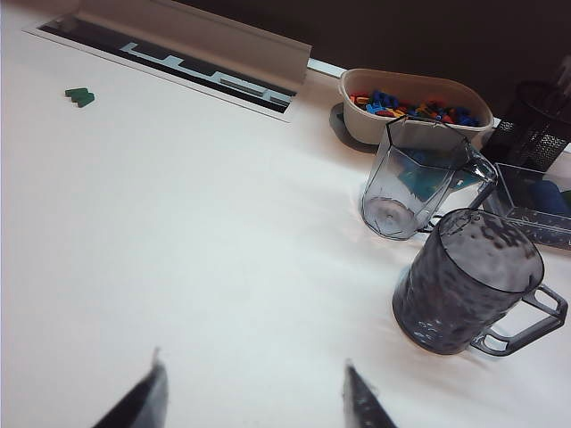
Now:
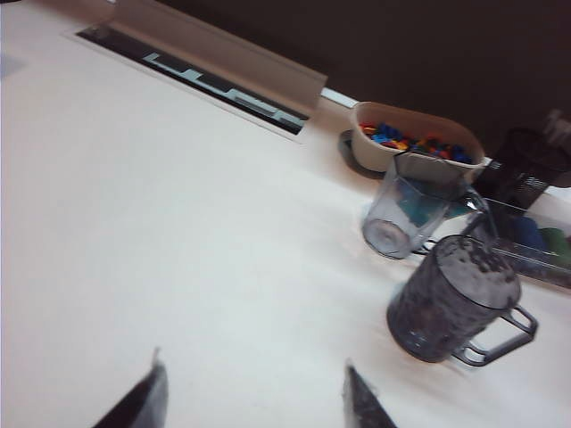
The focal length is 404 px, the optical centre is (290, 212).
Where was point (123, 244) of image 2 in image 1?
[92, 252]
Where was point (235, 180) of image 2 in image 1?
[216, 169]
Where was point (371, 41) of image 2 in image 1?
[357, 1]
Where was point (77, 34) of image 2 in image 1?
[40, 28]
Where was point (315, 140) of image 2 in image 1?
[304, 117]
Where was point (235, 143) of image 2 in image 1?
[215, 128]
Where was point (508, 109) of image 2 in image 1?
[517, 61]
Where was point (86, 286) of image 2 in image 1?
[51, 302]
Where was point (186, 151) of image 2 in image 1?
[161, 142]
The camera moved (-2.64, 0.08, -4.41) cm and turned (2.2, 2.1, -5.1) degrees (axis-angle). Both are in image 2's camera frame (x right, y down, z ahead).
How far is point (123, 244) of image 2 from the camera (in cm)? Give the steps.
Same point in image 1: (92, 252)
Lens distortion: small
With the camera's turn undone = (92, 252) rotated by (-2.2, -2.1, 5.1) degrees = (69, 250)
Disparity in x = 69 − 123 = -54 px
Pixels from centre = 69 − 290 = -221 px
Depth = (focal length × move right − pixels from centre × move ahead) / disparity = (404 × (-2.64) − (-221) × (-4.41)) / (-54) = (-1066.56 − 974.61) / (-54) = -2041.17 / (-54) = 37.8 cm
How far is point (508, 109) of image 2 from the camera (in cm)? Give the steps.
Same point in image 1: (517, 61)
Lens distortion: small
With the camera's turn undone = (517, 61) rotated by (-2.2, -2.1, 5.1) degrees = (507, 101)
Disparity in y = 101 − 109 = -8 px, too small to triangulate
Depth by eye ≈ 57.7 cm
